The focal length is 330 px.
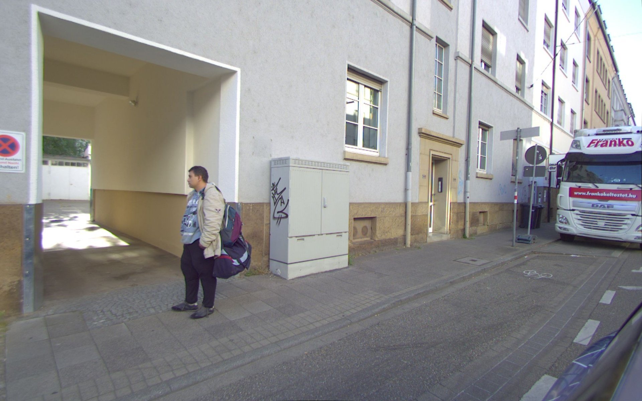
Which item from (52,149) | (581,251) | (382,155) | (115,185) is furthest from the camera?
(52,149)

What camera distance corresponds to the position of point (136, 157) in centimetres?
852

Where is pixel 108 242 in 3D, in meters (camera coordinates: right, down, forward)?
(-4.78, 1.02, 7.61)

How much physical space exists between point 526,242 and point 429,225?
2750mm

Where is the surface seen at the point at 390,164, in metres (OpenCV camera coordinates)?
(1.75, -0.73, 7.85)

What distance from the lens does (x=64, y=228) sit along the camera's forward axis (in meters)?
10.2

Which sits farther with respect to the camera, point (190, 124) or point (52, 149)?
point (52, 149)

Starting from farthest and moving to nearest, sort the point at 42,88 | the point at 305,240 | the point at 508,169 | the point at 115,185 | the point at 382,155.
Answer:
1. the point at 508,169
2. the point at 115,185
3. the point at 382,155
4. the point at 305,240
5. the point at 42,88

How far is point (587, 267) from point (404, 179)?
13.8 feet

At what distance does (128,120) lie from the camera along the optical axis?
897 cm

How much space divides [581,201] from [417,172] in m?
6.01

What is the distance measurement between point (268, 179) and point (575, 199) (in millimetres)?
10381

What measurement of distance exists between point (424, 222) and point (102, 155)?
10.7m

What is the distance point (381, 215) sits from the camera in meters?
7.60

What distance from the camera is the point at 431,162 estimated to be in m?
9.15

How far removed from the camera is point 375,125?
7.76 metres

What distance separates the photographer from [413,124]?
828 centimetres

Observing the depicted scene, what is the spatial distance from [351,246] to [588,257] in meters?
6.13

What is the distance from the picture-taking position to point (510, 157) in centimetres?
1357

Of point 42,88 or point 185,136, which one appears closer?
point 42,88

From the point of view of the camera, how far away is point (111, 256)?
6.30m

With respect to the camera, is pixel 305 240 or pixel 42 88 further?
pixel 305 240

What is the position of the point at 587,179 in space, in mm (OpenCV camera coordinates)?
(8495, -513, 10396)
